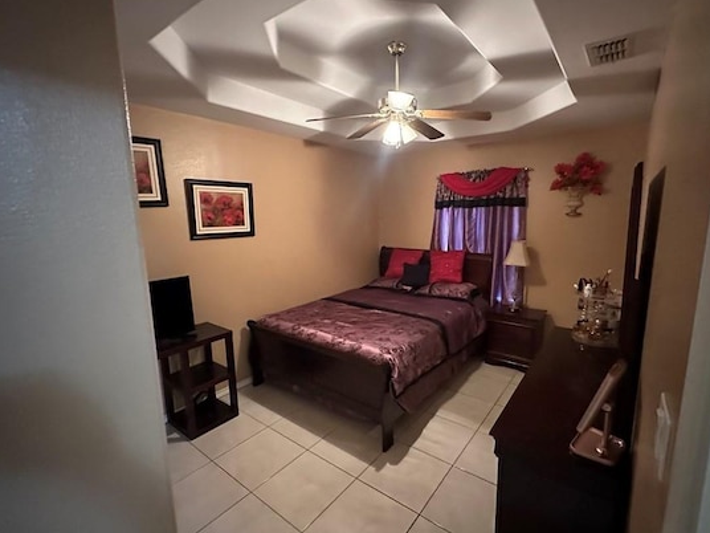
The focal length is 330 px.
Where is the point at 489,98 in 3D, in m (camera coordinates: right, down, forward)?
(1.15, -1.42, 2.72)

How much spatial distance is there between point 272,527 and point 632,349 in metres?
1.82

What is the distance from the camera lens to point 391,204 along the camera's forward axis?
14.6 feet

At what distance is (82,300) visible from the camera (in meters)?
0.64

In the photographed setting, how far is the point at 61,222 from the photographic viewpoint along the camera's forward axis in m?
0.62

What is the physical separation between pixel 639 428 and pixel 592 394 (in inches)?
17.7

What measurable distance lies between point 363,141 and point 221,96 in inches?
61.2

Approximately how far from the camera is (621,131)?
2834 millimetres

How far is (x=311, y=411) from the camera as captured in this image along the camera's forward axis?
267 centimetres

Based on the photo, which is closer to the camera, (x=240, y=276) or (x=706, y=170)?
(x=706, y=170)

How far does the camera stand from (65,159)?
0.62 metres

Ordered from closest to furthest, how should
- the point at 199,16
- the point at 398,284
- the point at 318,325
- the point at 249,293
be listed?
the point at 199,16 < the point at 318,325 < the point at 249,293 < the point at 398,284

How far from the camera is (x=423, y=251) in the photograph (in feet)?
13.4

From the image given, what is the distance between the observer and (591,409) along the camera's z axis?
903 mm

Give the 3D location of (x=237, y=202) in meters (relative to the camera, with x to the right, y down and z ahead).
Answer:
(-1.04, -0.58, 3.07)

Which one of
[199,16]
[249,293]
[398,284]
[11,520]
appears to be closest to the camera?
[11,520]

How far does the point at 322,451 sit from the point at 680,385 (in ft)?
6.99

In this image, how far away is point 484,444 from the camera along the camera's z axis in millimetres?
2176

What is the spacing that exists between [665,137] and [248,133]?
2964 mm

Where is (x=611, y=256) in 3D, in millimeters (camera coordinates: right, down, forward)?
(2488, -93, 3005)

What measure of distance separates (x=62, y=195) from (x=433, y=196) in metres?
3.86

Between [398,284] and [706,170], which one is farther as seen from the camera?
[398,284]

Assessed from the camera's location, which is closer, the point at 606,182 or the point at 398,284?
the point at 606,182
